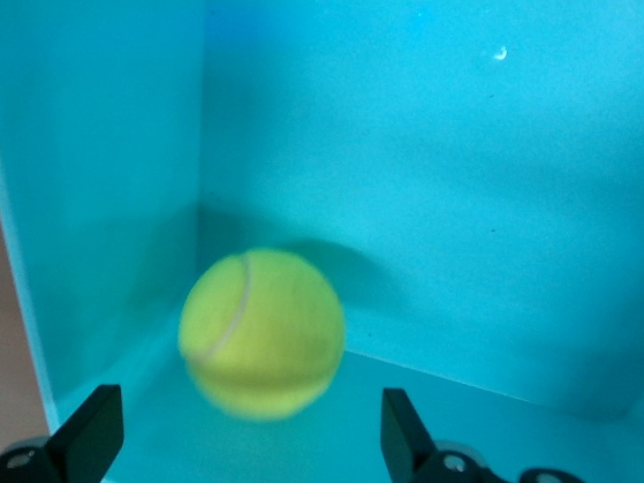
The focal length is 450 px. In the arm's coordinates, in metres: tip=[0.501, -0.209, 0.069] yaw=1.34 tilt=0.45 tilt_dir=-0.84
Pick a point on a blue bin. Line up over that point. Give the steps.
Blue bin: pixel (422, 125)
Going straight down, the gripper lands at: (258, 391)
Error right in the picture ≈ 0.048 m
Error up in the picture ≈ 0.087 m
Picture right, in the arm's axes = (cos(yaw), sin(yaw)) = (cos(1.34), sin(1.34)) = (0.229, 0.973)
Picture up, in the arm's axes = (-sin(yaw), cos(yaw)) = (-0.973, 0.229)
Move = error right * picture right + error up * picture up = 0.048 * (0.229, 0.973) + 0.087 * (-0.973, 0.229) = (-0.074, 0.067) m
New position = tip + move = (0.501, -0.209) + (-0.074, 0.067) = (0.427, -0.142) m
Length of the move = sqrt((-0.074)^2 + 0.067^2) = 0.100 m
Lined up to begin with (within 0.02 m)? 0.100 >= 0.02, so no
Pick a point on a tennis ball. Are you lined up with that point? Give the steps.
Tennis ball: pixel (263, 315)
Going straight down, the gripper lands at: (258, 391)
Error right in the picture ≈ -0.002 m
Error up in the picture ≈ 0.025 m
Picture right, in the arm's axes = (cos(yaw), sin(yaw)) = (cos(1.34), sin(1.34)) = (0.229, 0.973)
Picture up, in the arm's axes = (-sin(yaw), cos(yaw)) = (-0.973, 0.229)
Move = error right * picture right + error up * picture up = -0.002 * (0.229, 0.973) + 0.025 * (-0.973, 0.229) = (-0.025, 0.004) m
New position = tip + move = (0.501, -0.209) + (-0.025, 0.004) = (0.476, -0.205) m
Length of the move = sqrt((-0.025)^2 + 0.004^2) = 0.025 m
Lined up (within 0.02 m)? 0.025 >= 0.02, so no
